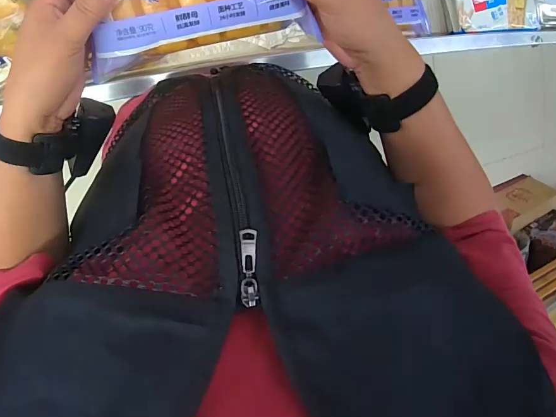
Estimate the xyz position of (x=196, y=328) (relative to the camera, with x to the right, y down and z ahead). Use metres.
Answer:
(-0.037, 0.060, 0.185)

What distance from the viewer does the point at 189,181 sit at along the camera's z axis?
24.8 cm

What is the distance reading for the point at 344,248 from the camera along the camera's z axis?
22.1 cm

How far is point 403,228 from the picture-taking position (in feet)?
0.78

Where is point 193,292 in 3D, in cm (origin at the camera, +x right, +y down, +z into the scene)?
(-4.2, 4.5, 19.9)

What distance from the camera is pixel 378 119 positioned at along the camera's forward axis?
0.32 metres

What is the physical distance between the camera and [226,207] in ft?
0.74

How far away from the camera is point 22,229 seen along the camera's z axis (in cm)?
26.5

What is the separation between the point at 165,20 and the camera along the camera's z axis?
0.24m

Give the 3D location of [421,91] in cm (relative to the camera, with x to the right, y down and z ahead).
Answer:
(12.5, -8.6, 29.8)

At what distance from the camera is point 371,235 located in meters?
0.23

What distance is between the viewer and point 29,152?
0.24 m
